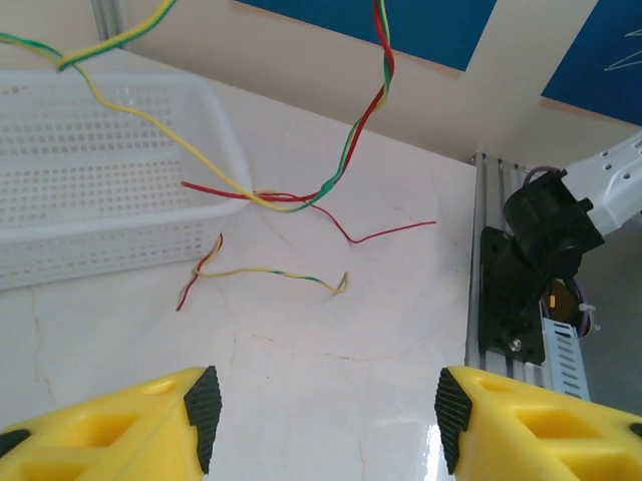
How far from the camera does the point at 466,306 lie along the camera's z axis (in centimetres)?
45.9

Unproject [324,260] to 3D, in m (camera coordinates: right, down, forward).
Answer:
(0.003, 0.024, 0.468)

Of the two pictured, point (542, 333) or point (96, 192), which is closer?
point (542, 333)

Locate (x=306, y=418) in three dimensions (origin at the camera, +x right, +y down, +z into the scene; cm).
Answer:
(-1.3, 15.5, 34.1)

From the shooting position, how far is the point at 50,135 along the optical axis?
46.7 cm

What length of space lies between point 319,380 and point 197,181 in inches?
12.02

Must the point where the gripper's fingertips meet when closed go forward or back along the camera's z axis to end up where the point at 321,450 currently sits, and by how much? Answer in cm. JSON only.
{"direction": "forward", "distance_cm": 23.2}

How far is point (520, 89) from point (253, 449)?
0.630 m

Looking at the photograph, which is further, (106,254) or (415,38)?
(415,38)

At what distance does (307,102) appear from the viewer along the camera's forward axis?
742 mm

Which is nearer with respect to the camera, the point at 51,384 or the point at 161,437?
the point at 161,437

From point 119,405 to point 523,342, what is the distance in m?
0.446

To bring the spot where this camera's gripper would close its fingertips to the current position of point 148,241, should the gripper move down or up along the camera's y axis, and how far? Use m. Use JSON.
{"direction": "up", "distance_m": 0.034}

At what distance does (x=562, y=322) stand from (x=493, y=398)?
0.477m

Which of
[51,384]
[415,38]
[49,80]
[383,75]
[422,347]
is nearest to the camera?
[51,384]

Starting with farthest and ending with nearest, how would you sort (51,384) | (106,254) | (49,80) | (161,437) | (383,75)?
1. (383,75)
2. (49,80)
3. (106,254)
4. (51,384)
5. (161,437)

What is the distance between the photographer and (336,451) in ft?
1.072

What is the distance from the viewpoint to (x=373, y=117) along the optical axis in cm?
72.4

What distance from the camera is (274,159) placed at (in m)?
0.585

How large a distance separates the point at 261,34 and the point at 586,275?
63.7 cm

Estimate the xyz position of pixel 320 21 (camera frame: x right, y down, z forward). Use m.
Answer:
(-0.002, -0.358, 0.641)

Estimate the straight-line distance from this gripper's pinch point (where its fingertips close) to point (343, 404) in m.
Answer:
0.285

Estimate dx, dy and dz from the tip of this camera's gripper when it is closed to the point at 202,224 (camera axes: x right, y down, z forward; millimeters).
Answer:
(-113, -49, 275)

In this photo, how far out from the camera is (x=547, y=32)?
0.560m

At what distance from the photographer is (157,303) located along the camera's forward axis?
39.0cm

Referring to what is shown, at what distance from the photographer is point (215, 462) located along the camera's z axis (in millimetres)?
306

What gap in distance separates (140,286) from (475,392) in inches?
15.29
